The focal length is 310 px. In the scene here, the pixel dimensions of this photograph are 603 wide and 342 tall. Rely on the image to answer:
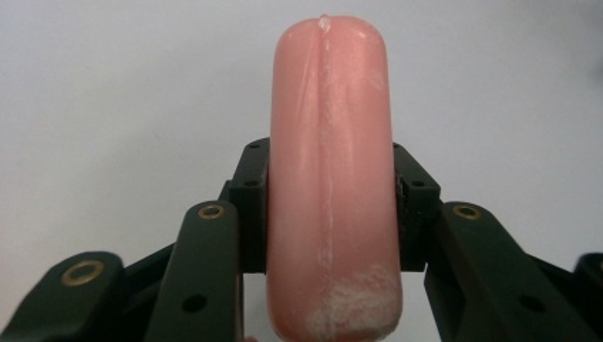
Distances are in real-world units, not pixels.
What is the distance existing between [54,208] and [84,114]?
0.055 metres

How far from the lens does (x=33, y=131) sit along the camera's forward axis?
169 millimetres

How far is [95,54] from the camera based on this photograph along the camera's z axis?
190 millimetres

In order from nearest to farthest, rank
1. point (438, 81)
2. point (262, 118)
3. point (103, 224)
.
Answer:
1. point (103, 224)
2. point (262, 118)
3. point (438, 81)

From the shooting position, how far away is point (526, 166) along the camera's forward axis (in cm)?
20.8

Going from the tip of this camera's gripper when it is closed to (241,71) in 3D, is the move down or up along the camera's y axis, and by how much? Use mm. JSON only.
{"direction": "up", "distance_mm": 60}

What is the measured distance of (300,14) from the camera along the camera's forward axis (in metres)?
0.221

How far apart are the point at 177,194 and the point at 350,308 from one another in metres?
0.135

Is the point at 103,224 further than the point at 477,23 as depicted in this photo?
No

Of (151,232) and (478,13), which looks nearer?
(151,232)

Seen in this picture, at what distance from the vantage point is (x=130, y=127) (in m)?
0.178

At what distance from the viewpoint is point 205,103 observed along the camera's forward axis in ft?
0.621

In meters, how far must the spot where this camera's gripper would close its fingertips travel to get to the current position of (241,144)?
0.087

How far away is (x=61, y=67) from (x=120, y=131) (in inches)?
2.23

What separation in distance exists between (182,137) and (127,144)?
3.0 centimetres

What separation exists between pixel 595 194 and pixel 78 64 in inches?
13.62

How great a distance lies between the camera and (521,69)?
0.235 metres

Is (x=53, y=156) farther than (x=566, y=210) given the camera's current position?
No

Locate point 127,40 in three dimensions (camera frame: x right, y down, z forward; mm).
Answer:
(-112, -84, 196)

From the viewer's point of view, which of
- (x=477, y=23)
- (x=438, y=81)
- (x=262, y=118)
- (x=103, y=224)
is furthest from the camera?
(x=477, y=23)

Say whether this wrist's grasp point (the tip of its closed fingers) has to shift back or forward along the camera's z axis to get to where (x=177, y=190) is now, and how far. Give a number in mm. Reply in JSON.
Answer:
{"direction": "forward", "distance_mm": 63}

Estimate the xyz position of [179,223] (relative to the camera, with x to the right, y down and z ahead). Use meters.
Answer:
(-0.065, 0.028, 0.165)

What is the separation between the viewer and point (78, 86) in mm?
182

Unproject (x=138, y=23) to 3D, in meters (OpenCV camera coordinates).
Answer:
(-0.107, -0.097, 0.202)

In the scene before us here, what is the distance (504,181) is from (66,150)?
0.266 m

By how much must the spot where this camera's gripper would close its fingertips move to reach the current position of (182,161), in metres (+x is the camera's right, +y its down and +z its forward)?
(-0.072, -0.001, 0.068)

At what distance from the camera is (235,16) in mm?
214
